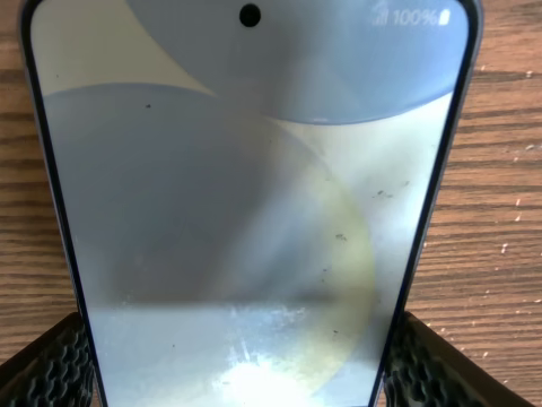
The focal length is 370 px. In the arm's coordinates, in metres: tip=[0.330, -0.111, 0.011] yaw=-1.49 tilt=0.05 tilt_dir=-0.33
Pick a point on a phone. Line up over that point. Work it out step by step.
Phone: pixel (247, 120)
Spot straight below the gripper: (220, 334)
Offset right in the picture ~ 0.006 m
Offset up in the picture ~ 0.057 m
Picture right, in the arm's axes = (cos(yaw), sin(yaw)) = (cos(-1.49), sin(-1.49)) = (0.081, -0.997)
Picture up, in the arm's axes = (-sin(yaw), cos(yaw)) = (0.997, 0.081)
Move = offset right * picture right + offset up * picture up = 0.006 * (0.081, -0.997) + 0.057 * (0.997, 0.081) = (0.057, -0.001) m
Target = tip + move = (0.330, -0.111) + (0.057, -0.001) = (0.387, -0.112) m
Length of the move = sqrt(0.057**2 + (-0.001)**2) = 0.057 m
Lined up before the move (within 0.02 m)? 0.057 >= 0.02, so no
